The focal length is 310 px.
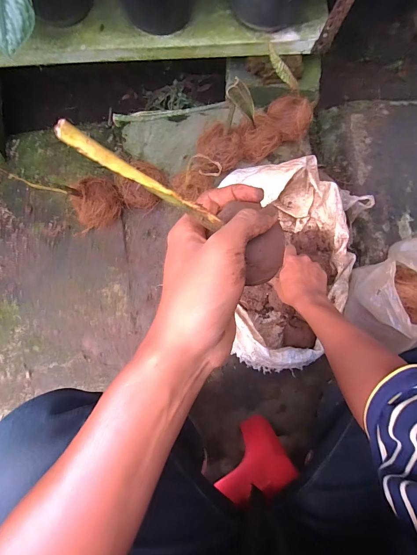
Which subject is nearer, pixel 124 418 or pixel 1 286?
pixel 124 418

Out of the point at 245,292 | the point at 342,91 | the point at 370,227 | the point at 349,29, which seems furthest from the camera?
the point at 342,91

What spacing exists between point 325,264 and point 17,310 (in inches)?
27.57

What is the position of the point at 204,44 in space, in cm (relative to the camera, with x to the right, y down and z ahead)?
(-0.7, -44.3, 58.0)

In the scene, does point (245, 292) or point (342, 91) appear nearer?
point (245, 292)

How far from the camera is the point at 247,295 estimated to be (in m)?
0.658

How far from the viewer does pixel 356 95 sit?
3.045ft

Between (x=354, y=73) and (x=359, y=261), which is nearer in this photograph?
(x=359, y=261)

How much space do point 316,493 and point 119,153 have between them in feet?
2.418

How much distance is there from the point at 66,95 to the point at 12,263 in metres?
0.447

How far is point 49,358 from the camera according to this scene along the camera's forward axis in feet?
2.248

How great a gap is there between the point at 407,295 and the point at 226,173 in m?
0.425

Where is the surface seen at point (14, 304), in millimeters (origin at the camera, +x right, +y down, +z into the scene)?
(-430, 59, 680)

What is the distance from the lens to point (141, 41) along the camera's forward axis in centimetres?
57.1

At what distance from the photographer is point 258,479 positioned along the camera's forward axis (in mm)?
531

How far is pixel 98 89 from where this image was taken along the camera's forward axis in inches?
31.47

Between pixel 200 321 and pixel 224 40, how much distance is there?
61.8cm

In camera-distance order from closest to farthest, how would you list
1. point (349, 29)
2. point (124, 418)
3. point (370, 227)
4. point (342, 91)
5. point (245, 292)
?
point (124, 418)
point (245, 292)
point (370, 227)
point (349, 29)
point (342, 91)

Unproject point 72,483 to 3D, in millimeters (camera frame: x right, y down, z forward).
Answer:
(-89, 135, 201)

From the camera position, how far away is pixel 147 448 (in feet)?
0.670

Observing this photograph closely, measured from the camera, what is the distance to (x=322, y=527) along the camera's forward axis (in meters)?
0.382

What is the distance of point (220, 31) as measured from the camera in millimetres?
574

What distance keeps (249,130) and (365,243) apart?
0.391m
